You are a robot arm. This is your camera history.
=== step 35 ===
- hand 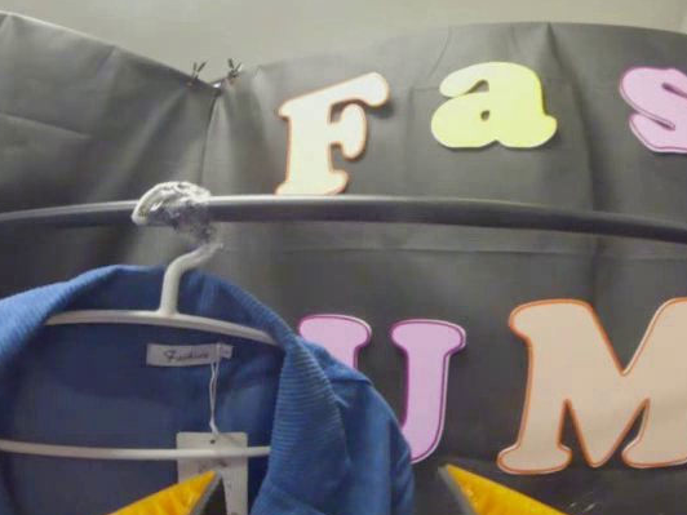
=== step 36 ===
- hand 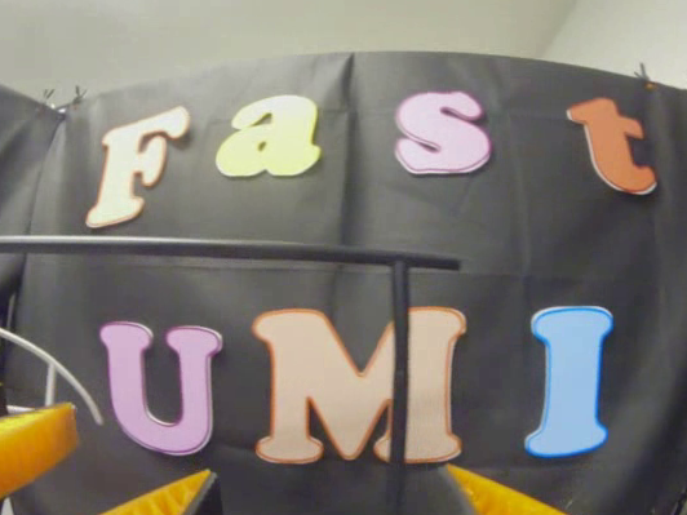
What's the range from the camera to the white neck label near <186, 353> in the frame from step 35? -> 240 millimetres
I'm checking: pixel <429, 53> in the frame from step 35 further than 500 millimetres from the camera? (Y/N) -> Y
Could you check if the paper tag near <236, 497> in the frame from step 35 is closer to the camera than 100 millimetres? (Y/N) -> N
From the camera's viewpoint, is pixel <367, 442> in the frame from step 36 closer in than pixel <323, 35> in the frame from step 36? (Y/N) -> Y
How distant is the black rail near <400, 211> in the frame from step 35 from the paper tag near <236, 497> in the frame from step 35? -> 242 millimetres
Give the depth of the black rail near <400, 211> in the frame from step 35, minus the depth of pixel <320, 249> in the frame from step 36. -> -120 millimetres
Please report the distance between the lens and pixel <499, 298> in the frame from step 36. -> 646 millimetres
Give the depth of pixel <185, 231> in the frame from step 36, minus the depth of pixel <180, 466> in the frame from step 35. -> 582 millimetres
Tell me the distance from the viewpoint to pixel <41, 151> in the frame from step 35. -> 683 millimetres
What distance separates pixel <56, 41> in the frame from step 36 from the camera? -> 1080 millimetres
